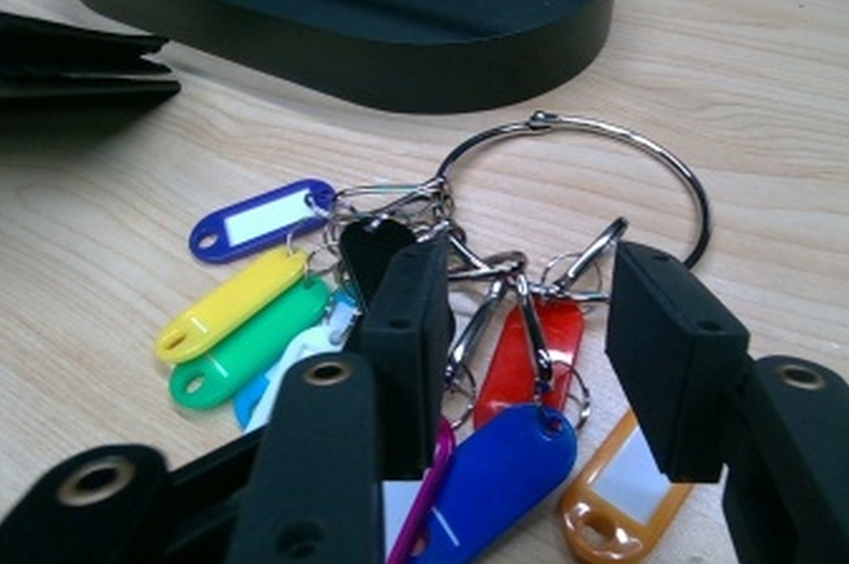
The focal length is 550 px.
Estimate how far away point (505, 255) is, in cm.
15.3
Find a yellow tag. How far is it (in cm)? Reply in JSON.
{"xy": [243, 295], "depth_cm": 15.0}
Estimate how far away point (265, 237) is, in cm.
16.7
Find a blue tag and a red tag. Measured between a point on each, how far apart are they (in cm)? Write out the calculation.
Blue tag: pixel (515, 462), depth ≈ 12.0 cm
Red tag: pixel (507, 391), depth ≈ 13.5 cm
Offset across the image ≈ 1.2 cm
Depth offset = 13.5 − 12.0 = 1.5 cm
Total distance = √(offset across the image² + depth offset²) = √(1.2² + 1.5²) = 1.9 cm
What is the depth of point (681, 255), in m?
0.17
